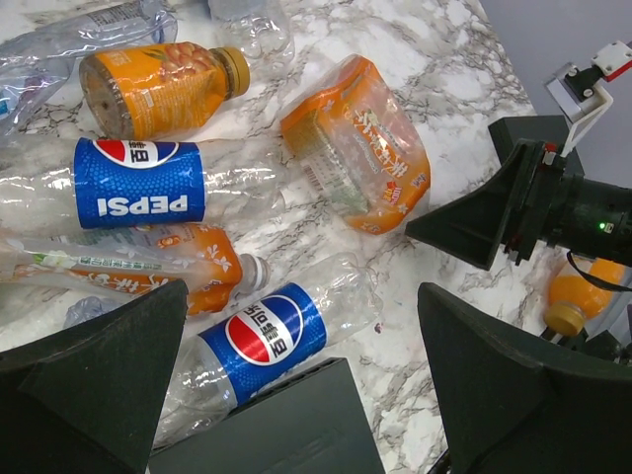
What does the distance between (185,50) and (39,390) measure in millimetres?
260

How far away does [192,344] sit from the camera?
0.826 ft

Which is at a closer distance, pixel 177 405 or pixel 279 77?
pixel 177 405

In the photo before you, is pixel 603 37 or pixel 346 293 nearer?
pixel 346 293

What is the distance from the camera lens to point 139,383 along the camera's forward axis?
0.360 ft

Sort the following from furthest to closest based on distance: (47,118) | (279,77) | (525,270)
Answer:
1. (525,270)
2. (279,77)
3. (47,118)

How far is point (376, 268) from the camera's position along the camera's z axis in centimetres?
38.4

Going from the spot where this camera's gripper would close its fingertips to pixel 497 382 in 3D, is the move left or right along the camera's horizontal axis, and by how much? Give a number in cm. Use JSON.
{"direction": "right", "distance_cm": 4.6}

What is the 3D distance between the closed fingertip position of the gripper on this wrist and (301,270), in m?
0.195

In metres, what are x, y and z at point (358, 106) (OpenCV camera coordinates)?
(0.035, -0.120, 0.341)

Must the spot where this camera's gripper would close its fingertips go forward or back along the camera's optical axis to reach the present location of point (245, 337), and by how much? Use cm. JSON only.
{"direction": "forward", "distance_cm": 10.1}

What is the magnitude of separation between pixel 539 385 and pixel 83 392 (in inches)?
3.65

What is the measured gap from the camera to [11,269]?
0.599ft

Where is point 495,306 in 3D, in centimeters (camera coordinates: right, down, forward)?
(20.8, 7.7, 45.6)

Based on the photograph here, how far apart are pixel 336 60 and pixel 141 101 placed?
24.1 cm

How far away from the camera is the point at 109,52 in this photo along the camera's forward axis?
0.246m

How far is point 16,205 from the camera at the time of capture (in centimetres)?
22.3

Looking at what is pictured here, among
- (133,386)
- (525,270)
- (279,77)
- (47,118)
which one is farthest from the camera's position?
(525,270)

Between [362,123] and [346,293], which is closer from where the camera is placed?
[346,293]

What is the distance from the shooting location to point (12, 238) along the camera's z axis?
0.598 ft

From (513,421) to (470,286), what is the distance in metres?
0.390

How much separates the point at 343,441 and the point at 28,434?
0.272 m

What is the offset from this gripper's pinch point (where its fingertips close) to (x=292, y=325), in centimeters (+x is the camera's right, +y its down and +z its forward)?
(-1.1, 3.8, 11.6)

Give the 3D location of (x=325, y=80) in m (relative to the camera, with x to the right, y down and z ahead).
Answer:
(0.005, -0.144, 0.344)

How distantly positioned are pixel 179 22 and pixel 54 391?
35.6 cm

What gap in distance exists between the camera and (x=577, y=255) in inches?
11.89

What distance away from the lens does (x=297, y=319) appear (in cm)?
26.7
